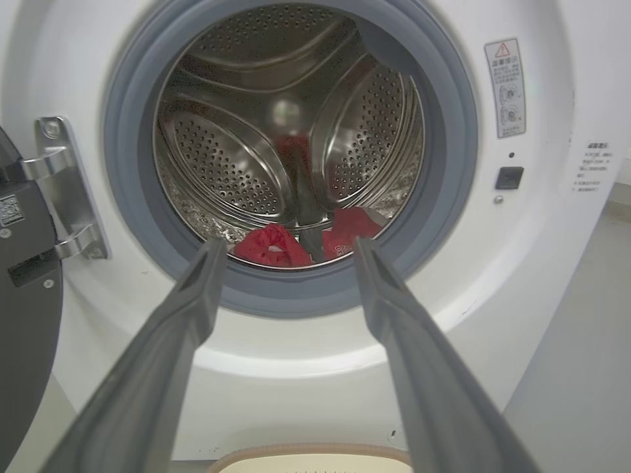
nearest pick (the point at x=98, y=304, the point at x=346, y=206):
point at x=98, y=304
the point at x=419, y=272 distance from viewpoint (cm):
37.5
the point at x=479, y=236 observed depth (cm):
35.5
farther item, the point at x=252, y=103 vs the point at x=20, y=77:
point at x=252, y=103
